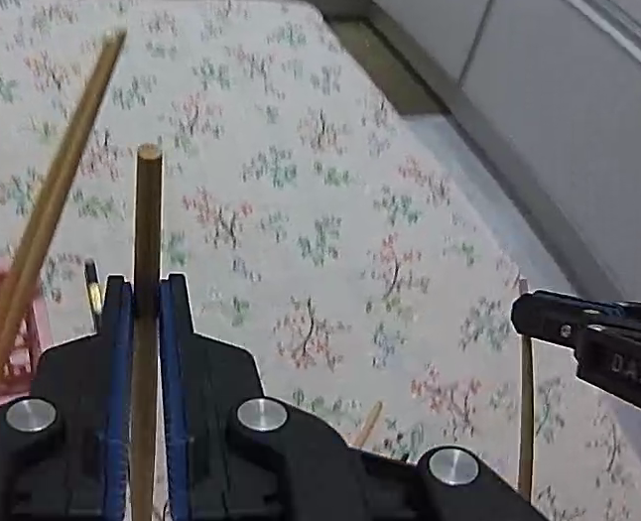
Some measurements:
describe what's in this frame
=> Black gripper jaws hold a wooden stick over a patterned cloth, with more sticks around, another black gripper at the right and a pink item at the left edge.
Range to the wooden chopstick at [148, 226]? Tell me briefly.
=> Looks like 11.2 centimetres.
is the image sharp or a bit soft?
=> It's a bit soft and grainy, with fine details blurred.
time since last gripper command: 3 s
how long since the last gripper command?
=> 3 seconds
Please give distance of the point at [622, 27] from the point at [286, 436]. Tell me briefly.
=> Roughly 91.0 centimetres.
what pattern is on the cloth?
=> small red and green floral sprigs on white
